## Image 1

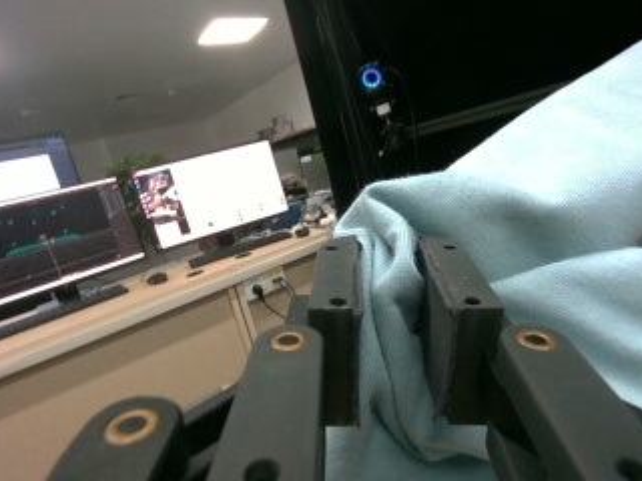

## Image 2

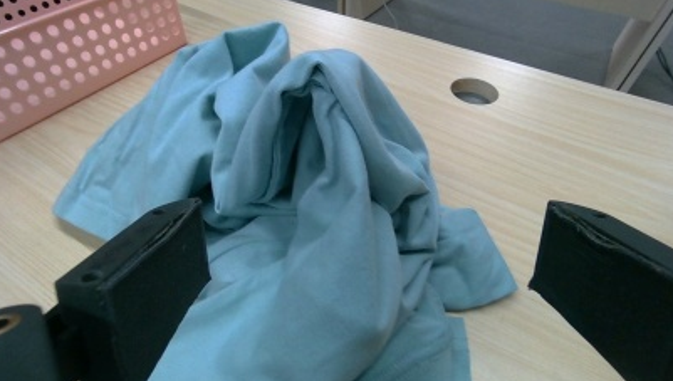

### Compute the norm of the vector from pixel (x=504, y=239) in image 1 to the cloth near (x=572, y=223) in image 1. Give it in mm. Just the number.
17

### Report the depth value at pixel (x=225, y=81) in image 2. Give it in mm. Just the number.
190

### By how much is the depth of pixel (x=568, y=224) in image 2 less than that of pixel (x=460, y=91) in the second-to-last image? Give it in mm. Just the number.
1100

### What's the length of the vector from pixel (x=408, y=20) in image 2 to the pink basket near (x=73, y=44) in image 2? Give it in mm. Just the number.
1920

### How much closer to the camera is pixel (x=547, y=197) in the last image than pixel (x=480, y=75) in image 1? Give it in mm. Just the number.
827

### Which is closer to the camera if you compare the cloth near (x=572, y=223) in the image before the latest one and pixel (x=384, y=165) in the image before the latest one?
cloth near (x=572, y=223) in the image before the latest one

